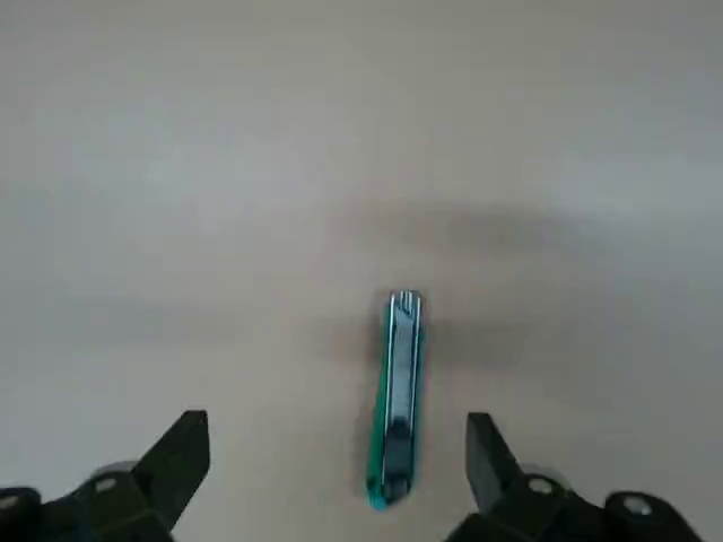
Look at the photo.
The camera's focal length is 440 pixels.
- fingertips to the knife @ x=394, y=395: 175 mm
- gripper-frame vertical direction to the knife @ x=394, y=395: down
